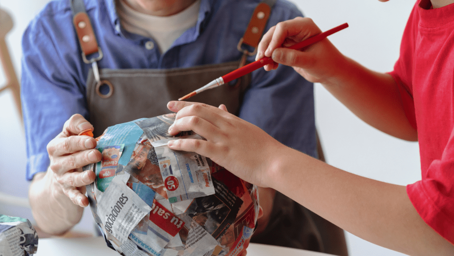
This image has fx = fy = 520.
In this picture, how far from the camera is the paintbrush? Tell me briefly. 544mm or so.
Checking: how far is the apron bib from my camera right now? Tell me briefly. Its depth is about 679mm.
how long the paintbrush in real life
Tell me briefly. Around 191mm long.
Estimate the true distance between the apron bib at <156, 91> and the paintbrush at <261, 62>. Tell me briefly. About 187mm apart.
